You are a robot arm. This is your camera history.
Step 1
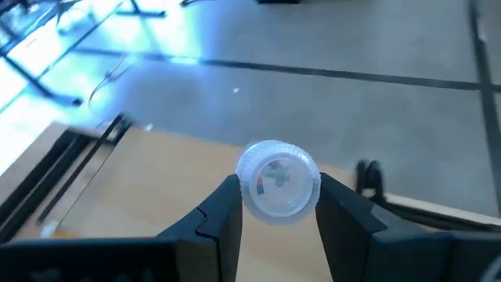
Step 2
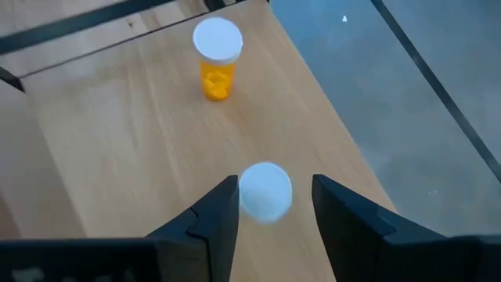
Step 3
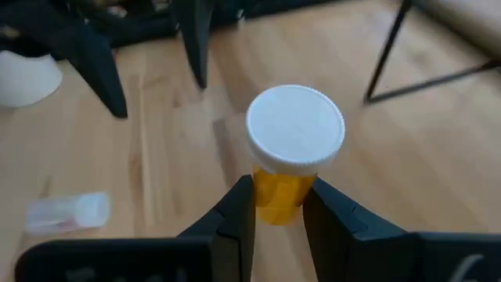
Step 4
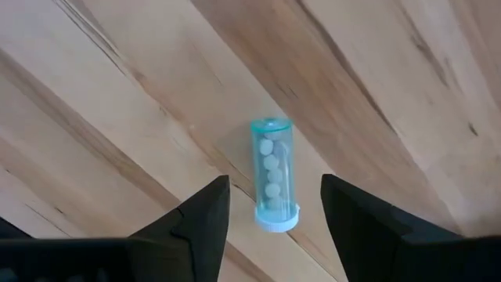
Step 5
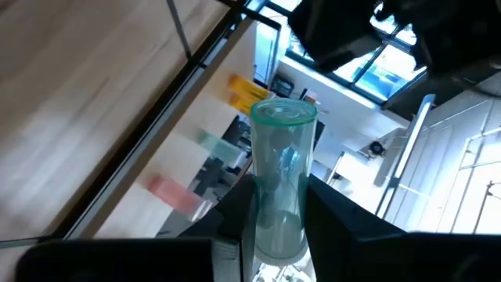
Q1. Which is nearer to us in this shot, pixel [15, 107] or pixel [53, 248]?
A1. Pixel [53, 248]

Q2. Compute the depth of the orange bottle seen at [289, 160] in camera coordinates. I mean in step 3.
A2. 0.2 feet

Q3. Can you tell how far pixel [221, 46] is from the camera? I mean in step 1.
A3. 7.8 feet

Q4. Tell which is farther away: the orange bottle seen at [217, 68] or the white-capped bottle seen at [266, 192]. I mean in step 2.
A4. The orange bottle

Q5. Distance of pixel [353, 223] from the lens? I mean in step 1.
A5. 0.2 feet

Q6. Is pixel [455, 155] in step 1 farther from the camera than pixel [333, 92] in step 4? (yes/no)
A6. Yes

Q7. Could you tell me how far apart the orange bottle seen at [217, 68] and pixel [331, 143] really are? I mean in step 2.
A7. 0.3 feet

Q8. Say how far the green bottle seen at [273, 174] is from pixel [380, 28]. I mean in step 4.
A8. 0.3 feet

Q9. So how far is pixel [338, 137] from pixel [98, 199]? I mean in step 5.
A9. 12.5 feet

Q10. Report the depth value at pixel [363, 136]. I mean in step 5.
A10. 12.4 feet

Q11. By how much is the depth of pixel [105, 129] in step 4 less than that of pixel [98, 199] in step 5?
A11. 1.1 feet

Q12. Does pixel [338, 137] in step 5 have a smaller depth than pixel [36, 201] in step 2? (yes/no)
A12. No

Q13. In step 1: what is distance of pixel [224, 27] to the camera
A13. 8.3 feet

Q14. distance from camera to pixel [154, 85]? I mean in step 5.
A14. 1.5 feet

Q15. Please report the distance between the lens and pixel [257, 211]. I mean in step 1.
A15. 0.3 feet

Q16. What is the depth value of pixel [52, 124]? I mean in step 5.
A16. 1.0 feet

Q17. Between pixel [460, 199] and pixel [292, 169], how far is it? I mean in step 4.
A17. 0.4 feet

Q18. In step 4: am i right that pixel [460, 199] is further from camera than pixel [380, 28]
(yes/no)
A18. Yes

